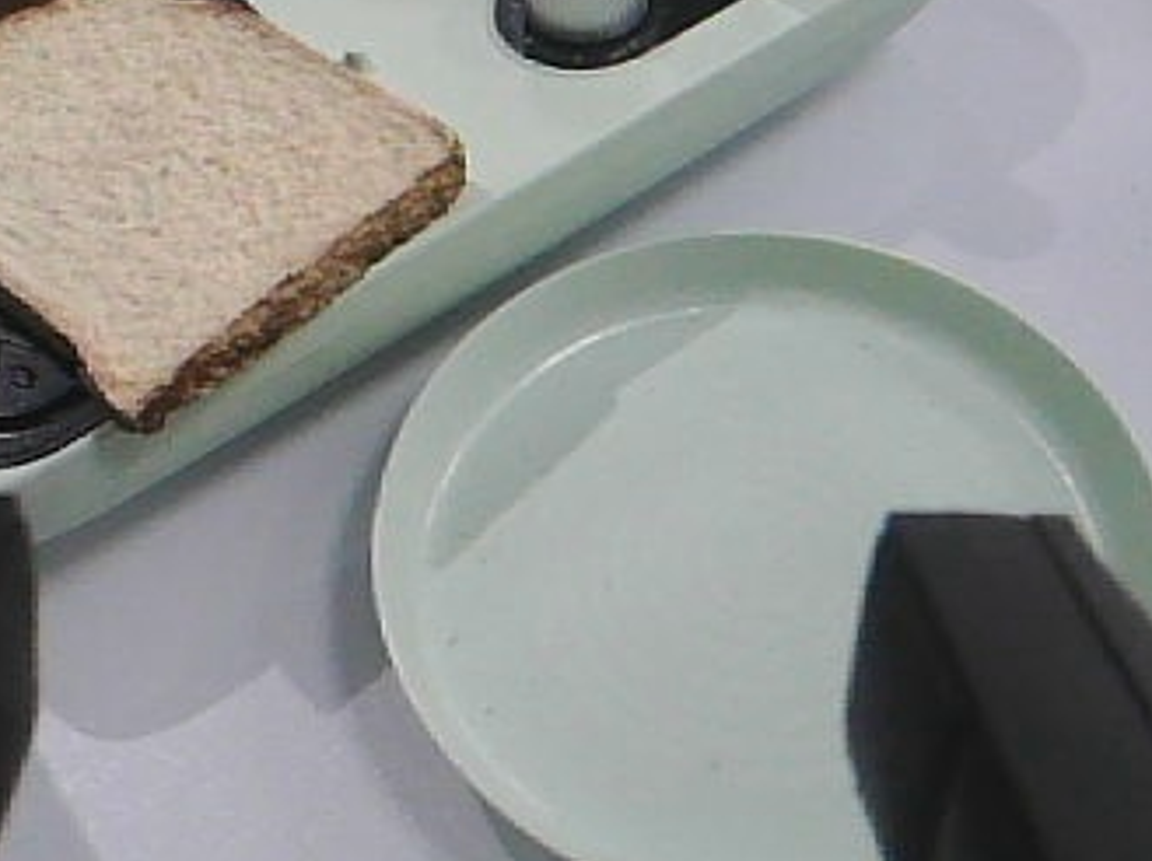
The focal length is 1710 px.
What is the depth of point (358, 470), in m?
0.453
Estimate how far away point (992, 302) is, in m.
0.440
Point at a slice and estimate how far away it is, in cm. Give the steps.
Pixel: (166, 173)
Endpoints: (4, 288), (307, 45)
Size in pixels = sqrt((307 - 4)**2 + (288 - 45)**2) = 388 px
Actual size ~ 10.2 cm
Depth = focal length * actual size / size in pixels = 1710 * 10.2 / 388 = 45.0 cm
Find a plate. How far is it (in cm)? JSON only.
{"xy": [642, 484], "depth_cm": 43.3}
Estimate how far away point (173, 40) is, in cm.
46.4
